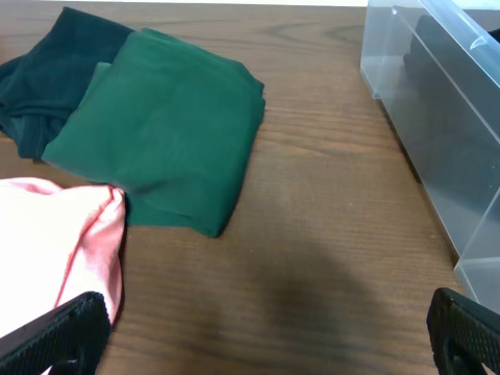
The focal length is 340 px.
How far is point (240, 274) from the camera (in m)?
0.23
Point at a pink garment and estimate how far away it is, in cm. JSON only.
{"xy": [22, 234], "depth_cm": 20.1}
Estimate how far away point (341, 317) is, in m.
0.22
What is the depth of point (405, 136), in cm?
30.1
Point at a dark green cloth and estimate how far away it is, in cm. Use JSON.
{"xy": [33, 88], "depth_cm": 32.8}
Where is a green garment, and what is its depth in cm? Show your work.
Location: (156, 136)
Endpoints: (80, 103), (246, 166)
Apparent size = sqrt((246 - 80)^2 + (166 - 103)^2) = 178 px
Real size: about 12.6 cm
Distance = focal length * real size / apparent size = 340 * 12.6 / 178 = 24.1 cm
